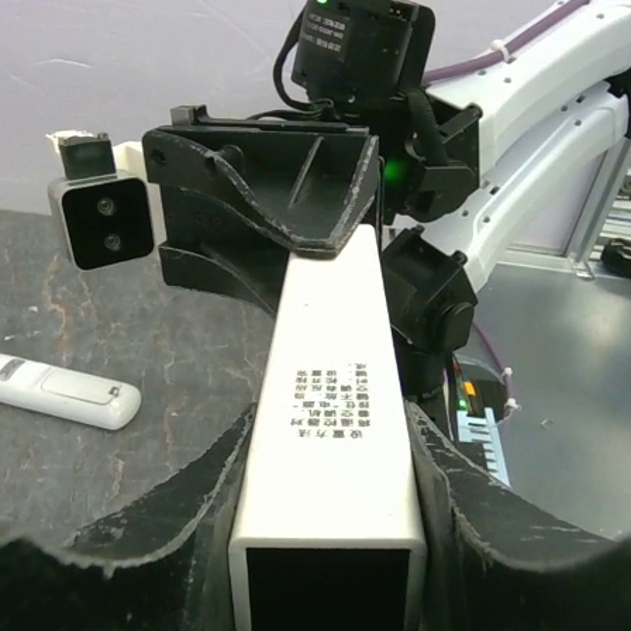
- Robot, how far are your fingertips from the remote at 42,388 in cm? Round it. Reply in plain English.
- The remote at 42,388 lies roughly 42 centimeters from the fingertips.
